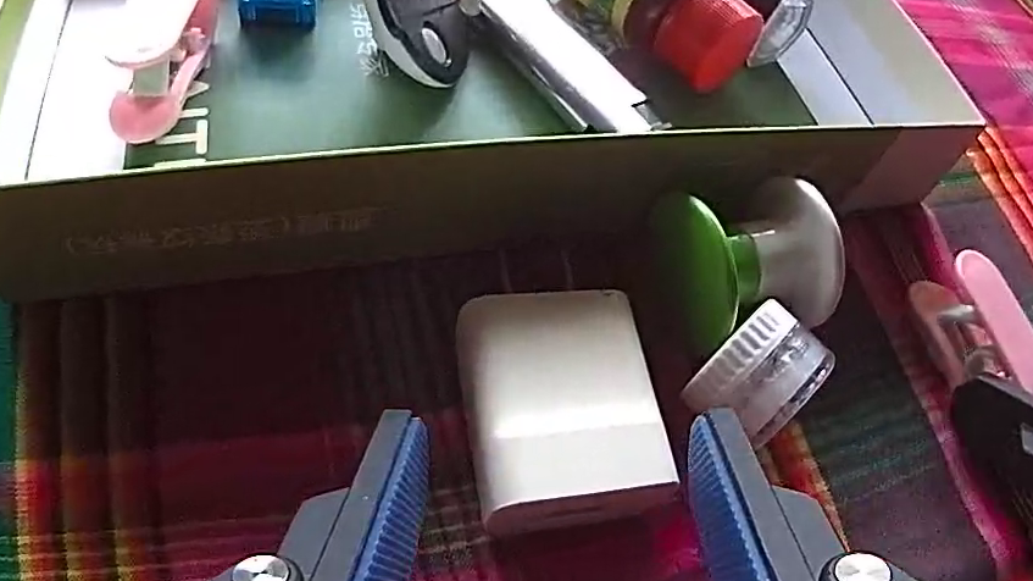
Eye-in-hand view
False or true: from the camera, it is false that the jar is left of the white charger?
True
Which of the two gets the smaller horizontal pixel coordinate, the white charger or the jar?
The white charger
